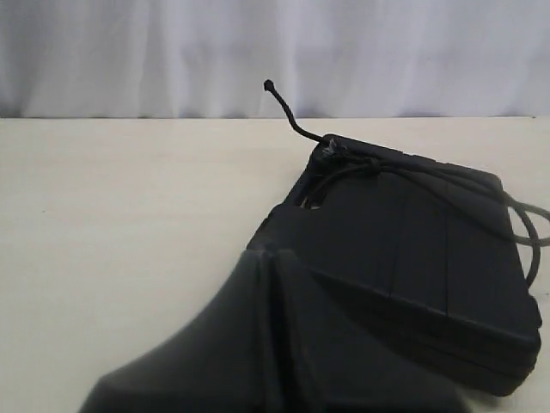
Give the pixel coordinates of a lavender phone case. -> No lavender phone case in this image
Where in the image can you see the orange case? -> Not found
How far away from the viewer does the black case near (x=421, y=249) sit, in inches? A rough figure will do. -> 14 in
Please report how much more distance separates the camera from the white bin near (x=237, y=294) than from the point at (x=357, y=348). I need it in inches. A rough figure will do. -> Not found
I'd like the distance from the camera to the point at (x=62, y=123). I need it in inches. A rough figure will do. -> 25 in
